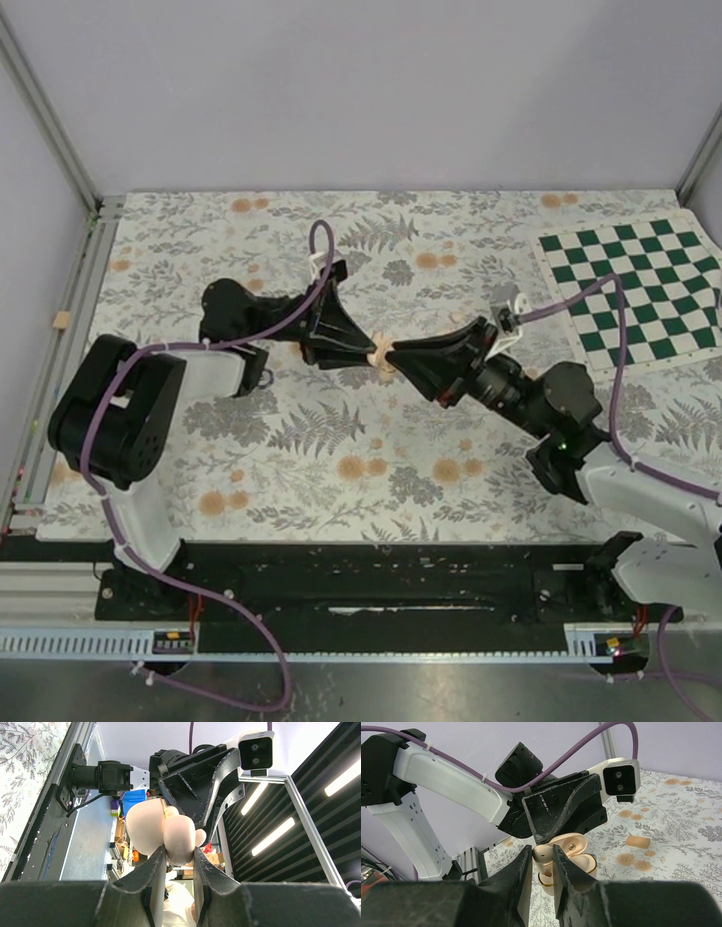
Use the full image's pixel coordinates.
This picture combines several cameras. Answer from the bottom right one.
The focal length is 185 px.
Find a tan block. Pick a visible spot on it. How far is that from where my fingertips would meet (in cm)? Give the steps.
Where the fingertips would meet: at (542, 849), depth ≈ 14.9 cm
Tan block: at (637, 841), depth ≈ 44.8 cm
Ahead = object depth - fingertip depth = 44.8 - 14.9 = 29.9 cm
Right of the fingertips ≈ 23.2 cm
Down from the fingertips ≈ 1.9 cm
Distance = sqrt(ahead^2 + right^2 + down^2) = sqrt(29.9^2 + 23.2^2 + 1.9^2) = 37.9 cm
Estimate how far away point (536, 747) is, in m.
0.712
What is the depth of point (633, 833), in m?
0.487
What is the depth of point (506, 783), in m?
0.303
